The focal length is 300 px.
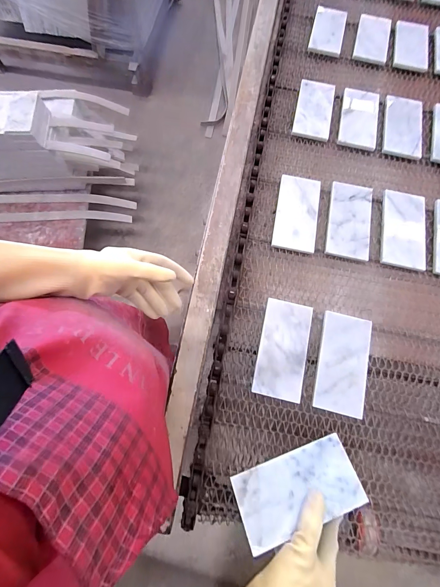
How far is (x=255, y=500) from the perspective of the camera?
16.41 inches

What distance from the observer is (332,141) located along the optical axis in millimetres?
639

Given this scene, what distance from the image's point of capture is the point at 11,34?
1.558m

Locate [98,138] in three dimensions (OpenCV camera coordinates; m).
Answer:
(-0.488, -0.631, 1.103)

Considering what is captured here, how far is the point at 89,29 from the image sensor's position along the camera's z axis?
1.309 m

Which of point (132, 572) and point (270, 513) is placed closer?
point (270, 513)

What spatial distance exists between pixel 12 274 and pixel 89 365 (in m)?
0.172

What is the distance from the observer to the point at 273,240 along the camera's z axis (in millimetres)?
559

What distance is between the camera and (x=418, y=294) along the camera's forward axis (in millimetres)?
580

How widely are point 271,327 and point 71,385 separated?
34.3 centimetres

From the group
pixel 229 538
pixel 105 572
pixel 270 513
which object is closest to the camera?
pixel 105 572

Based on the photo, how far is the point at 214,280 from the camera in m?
0.543

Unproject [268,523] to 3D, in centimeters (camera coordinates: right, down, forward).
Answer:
(5.9, 27.6, 40.7)

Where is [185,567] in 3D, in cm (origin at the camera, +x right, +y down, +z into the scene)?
(-13.8, 103.6, 129.8)

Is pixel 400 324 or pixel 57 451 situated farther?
pixel 400 324

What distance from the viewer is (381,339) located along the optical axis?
1.824ft

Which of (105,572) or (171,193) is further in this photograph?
(171,193)

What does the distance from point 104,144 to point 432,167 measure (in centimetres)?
110.9

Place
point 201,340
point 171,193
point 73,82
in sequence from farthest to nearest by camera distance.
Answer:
point 73,82 → point 171,193 → point 201,340

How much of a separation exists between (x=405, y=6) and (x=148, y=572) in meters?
2.164

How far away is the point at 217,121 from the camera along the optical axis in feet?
5.390

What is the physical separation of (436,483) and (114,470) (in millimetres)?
545

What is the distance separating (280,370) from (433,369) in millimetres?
279
